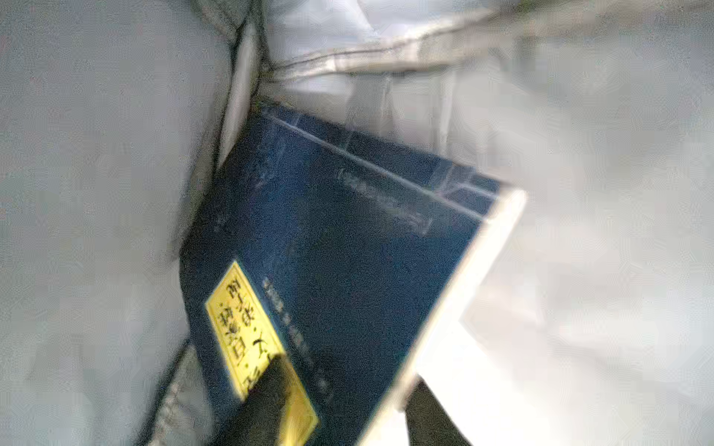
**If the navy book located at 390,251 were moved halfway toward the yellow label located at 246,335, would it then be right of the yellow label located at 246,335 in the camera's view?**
Yes.

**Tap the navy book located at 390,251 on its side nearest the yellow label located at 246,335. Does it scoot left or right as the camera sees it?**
Right.

